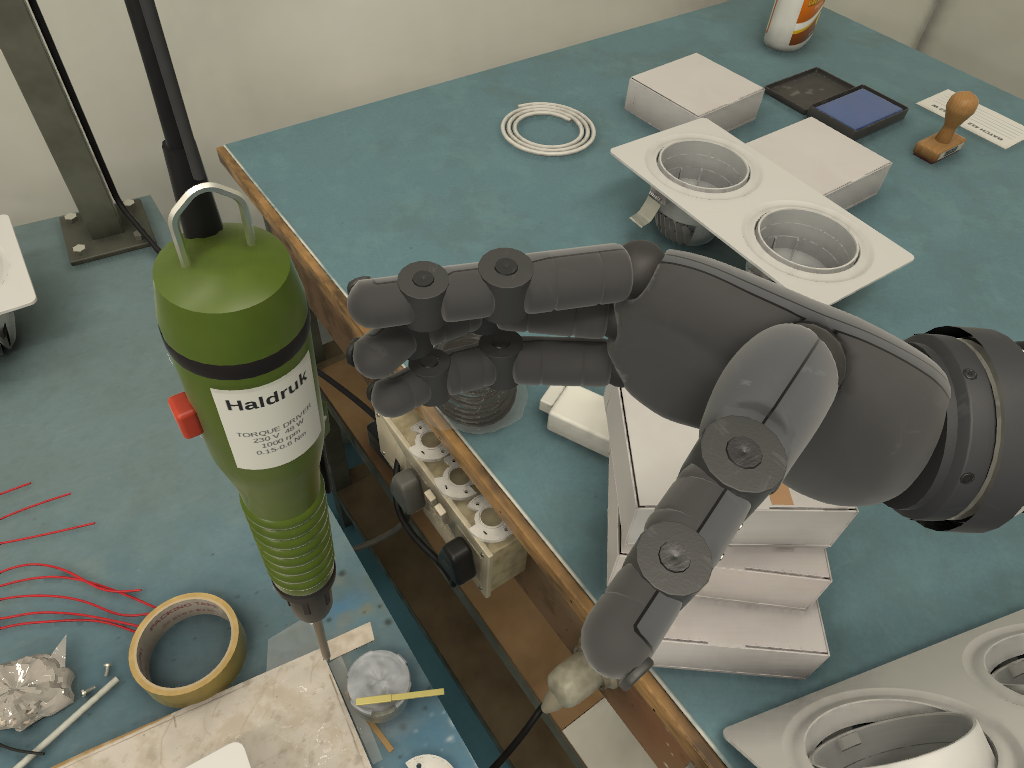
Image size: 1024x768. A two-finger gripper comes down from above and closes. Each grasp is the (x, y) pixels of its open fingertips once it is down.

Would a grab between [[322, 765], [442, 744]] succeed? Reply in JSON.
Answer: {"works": false, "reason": "misses"}

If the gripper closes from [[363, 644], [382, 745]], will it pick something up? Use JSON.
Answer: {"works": true}

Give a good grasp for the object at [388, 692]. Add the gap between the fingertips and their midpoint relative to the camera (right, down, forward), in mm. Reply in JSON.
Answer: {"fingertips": [[383, 640], [406, 735]], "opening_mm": 61, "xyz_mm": [-75, 192, 458]}

